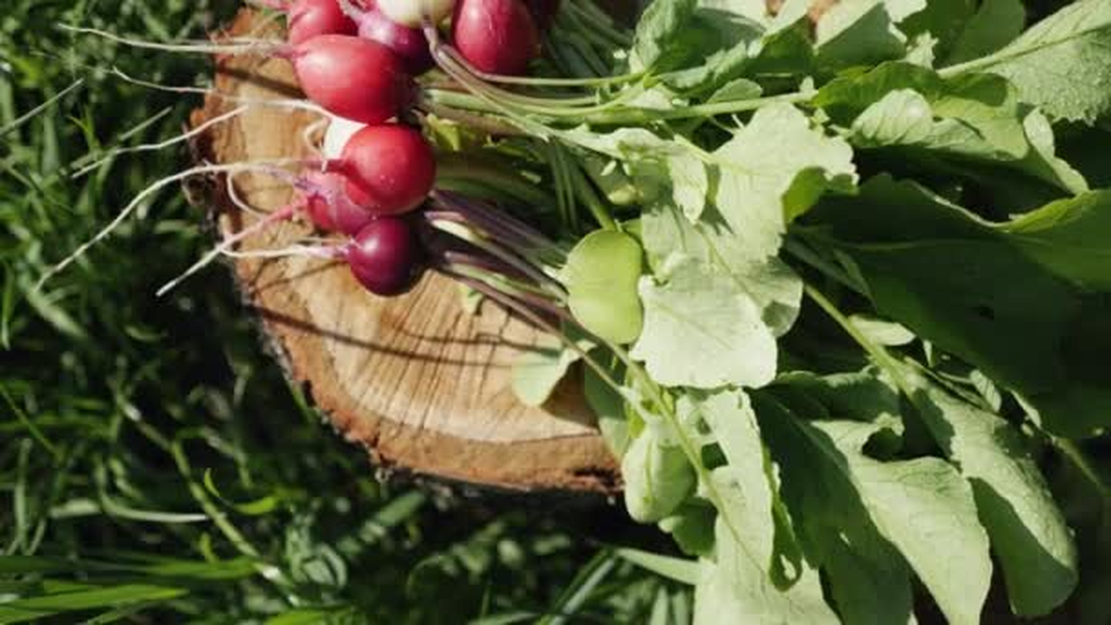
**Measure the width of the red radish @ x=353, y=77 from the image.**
Close to 2.2 cm.

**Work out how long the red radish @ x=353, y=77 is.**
Best guess, 3.6 cm.

